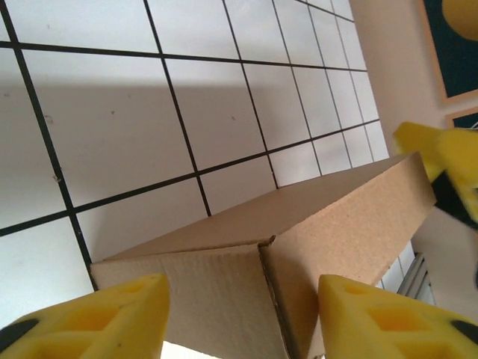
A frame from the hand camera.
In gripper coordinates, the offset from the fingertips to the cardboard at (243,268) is 0.0 centimetres right, 0.1 centimetres up and 0.8 centimetres forward.
